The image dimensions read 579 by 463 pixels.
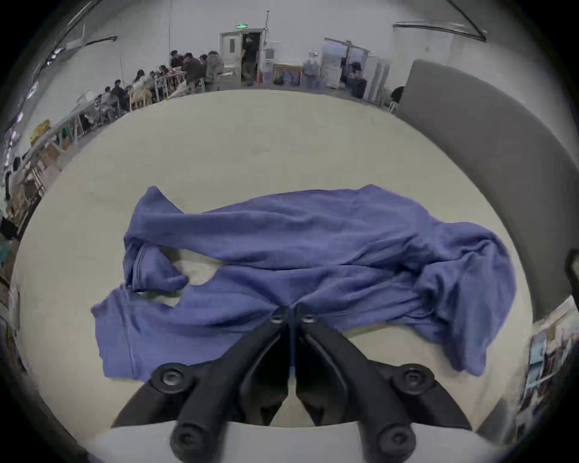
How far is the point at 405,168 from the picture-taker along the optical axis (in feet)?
1.10

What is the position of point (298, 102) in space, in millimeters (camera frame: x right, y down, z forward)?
(37, -547, 592)

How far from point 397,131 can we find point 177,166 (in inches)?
31.82

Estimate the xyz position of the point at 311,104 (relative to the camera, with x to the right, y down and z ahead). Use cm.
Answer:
(9.1, -54.5, 59.6)

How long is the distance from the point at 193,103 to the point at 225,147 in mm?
592

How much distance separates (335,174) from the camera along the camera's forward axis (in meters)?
0.27

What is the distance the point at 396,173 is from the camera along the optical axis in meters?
0.31

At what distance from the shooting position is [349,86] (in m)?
5.07

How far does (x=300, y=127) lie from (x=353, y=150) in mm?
152

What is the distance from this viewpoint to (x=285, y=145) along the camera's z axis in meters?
0.31

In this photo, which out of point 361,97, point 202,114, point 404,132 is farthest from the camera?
point 361,97

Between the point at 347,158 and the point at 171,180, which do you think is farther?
the point at 347,158

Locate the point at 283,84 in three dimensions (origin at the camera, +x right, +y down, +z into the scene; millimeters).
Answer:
(-220, -4838, 4251)

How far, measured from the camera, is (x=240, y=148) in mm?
288

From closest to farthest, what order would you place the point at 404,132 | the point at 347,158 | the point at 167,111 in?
the point at 347,158 → the point at 167,111 → the point at 404,132

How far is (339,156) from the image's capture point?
30.8 centimetres

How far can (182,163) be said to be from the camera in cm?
25.1

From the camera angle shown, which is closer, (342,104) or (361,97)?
(342,104)

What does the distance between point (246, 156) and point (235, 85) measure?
5930 mm

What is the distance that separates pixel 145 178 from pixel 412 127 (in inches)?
49.60

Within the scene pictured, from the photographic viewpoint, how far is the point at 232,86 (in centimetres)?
370.0

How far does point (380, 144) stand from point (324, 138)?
18.3 centimetres
